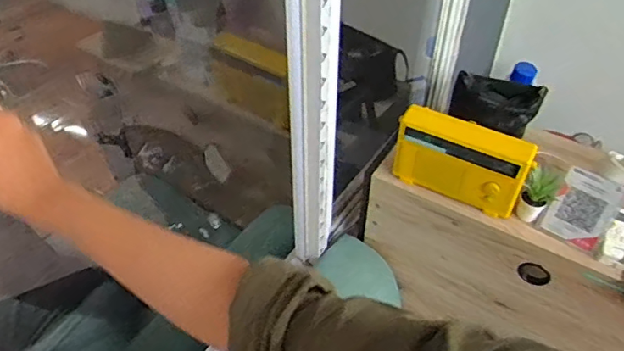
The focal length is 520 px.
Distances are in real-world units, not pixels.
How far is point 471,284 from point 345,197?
40.1 centimetres

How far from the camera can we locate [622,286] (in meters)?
1.039

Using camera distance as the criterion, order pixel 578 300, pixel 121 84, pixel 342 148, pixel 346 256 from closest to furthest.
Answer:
1. pixel 578 300
2. pixel 346 256
3. pixel 121 84
4. pixel 342 148

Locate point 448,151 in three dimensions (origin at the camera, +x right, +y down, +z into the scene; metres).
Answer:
(0.290, -0.051, 1.103)

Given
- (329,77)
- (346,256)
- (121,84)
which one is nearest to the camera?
(329,77)

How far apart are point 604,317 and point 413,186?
489 mm

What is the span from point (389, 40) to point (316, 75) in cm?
128.8

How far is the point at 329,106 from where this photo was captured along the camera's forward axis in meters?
1.054

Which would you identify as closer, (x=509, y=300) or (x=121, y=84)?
(x=509, y=300)

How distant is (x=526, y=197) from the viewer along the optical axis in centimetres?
111.7

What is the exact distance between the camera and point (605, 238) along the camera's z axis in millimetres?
1075

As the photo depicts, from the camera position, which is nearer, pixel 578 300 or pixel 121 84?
pixel 578 300

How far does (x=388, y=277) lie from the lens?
147.2 cm

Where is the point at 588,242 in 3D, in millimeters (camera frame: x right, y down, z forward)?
(571, 139, 1067)

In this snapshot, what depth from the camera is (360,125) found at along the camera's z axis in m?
1.936

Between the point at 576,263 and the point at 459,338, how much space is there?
920 millimetres

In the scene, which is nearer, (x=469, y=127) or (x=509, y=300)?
(x=469, y=127)

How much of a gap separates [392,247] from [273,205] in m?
0.525

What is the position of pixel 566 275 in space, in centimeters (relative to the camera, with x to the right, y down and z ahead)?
(54.4, 21.5, 110.6)

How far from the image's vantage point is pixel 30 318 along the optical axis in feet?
5.510

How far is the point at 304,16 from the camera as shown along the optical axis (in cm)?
90.7

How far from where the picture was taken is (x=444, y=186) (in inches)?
46.21

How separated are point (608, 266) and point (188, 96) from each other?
120.8 centimetres
